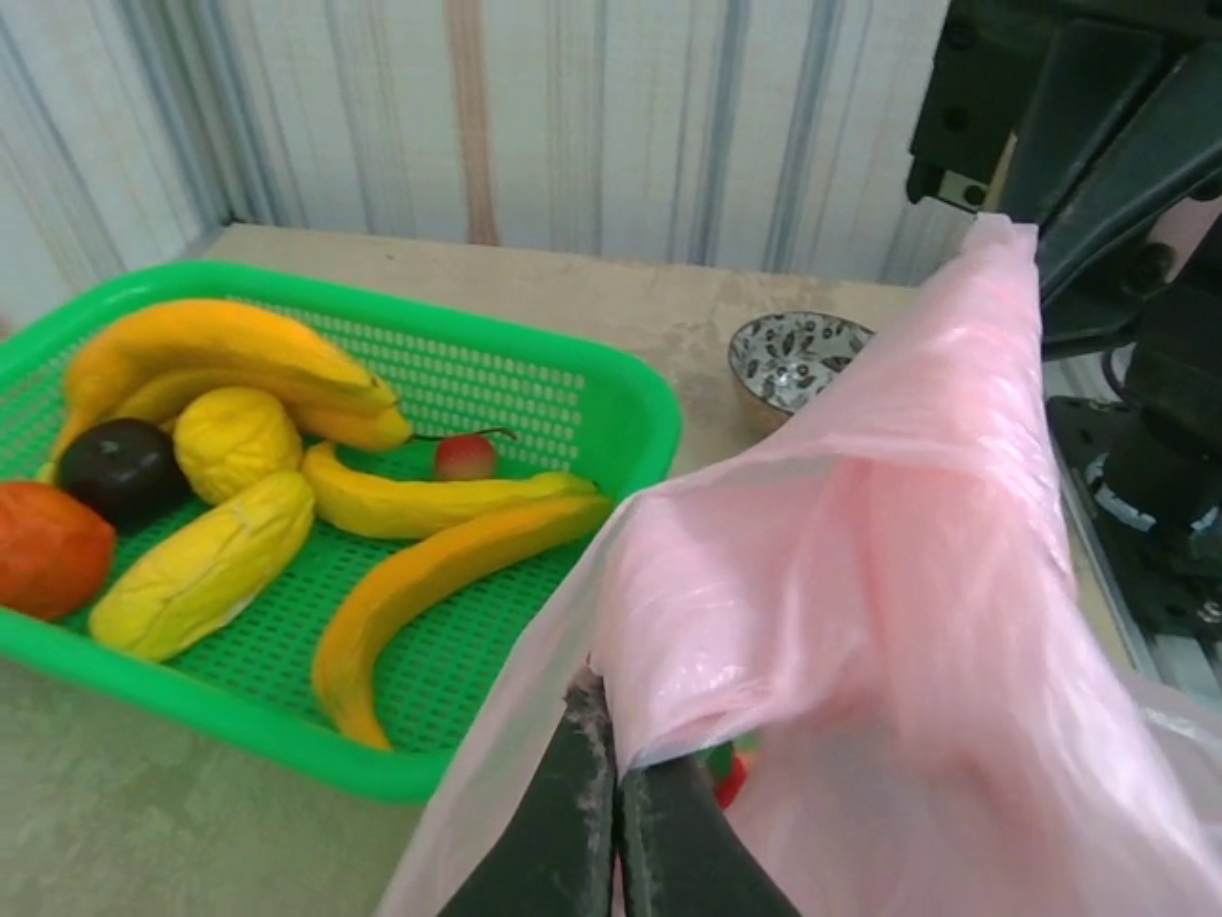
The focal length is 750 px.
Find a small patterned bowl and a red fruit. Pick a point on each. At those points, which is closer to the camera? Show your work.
Small patterned bowl: at (787, 354), depth ≈ 53.9 cm
Red fruit: at (464, 457), depth ≈ 44.7 cm
Depths: 44.7 < 53.9
Closer to the camera: red fruit
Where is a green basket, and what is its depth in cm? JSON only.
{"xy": [587, 409], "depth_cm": 43.7}
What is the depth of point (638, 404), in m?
0.407
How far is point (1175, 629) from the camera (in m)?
0.411
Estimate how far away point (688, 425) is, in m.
0.526
